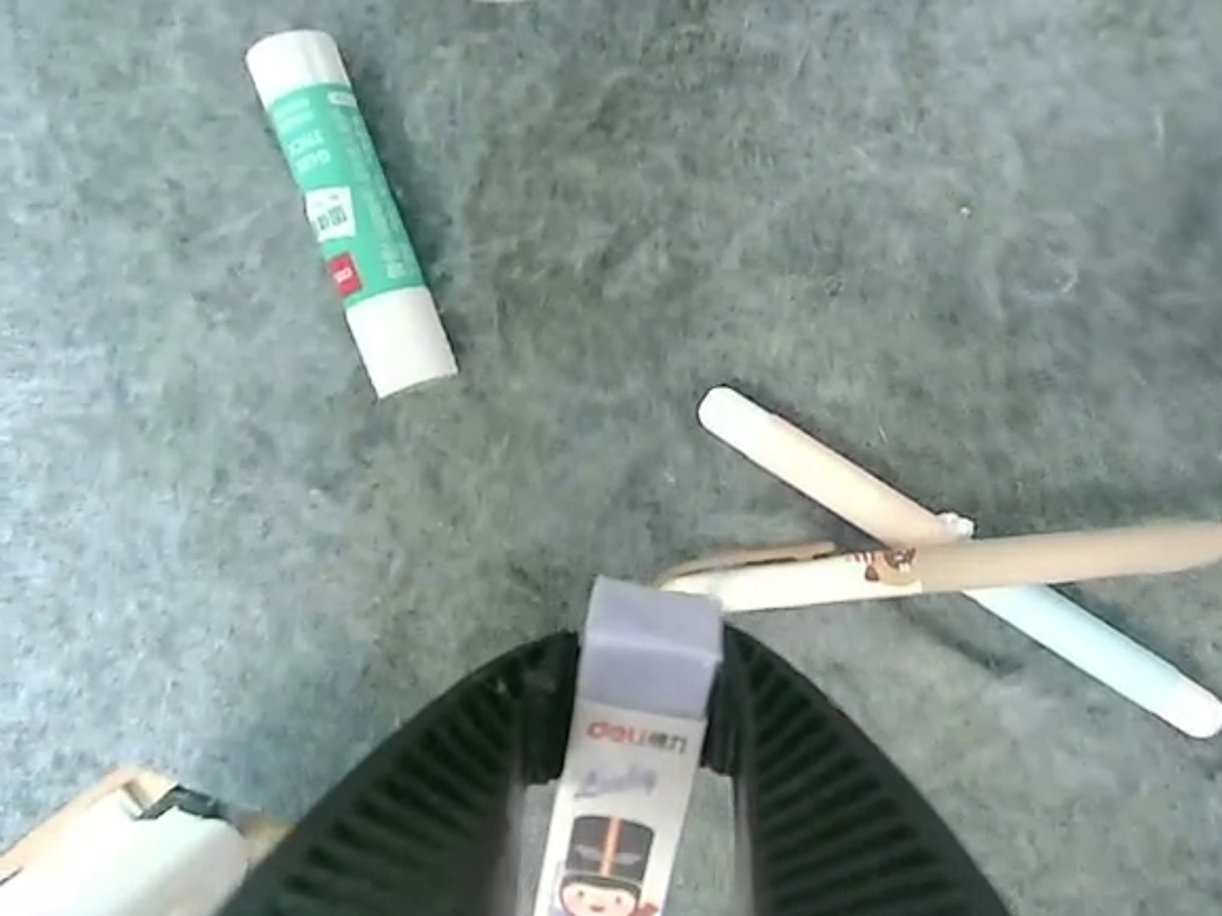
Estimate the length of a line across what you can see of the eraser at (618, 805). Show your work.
Actual span ≈ 1.7 cm
Opposite edges: (555, 794), (684, 818)
Apparent span = √((684 − 555)² + (818 − 794)²) = 131 px
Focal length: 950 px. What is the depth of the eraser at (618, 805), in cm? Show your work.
Depth = focal length × actual span / apparent span = 950 × 1.7 / 131 = 12.3 cm
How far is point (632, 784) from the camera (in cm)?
12.6
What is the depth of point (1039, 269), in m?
0.215
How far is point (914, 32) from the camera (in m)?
0.210
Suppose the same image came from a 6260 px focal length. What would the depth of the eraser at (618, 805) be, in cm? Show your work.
Depth = focal length × actual span / apparent span = 6260 × 1.7 / 131 = 81.2 cm
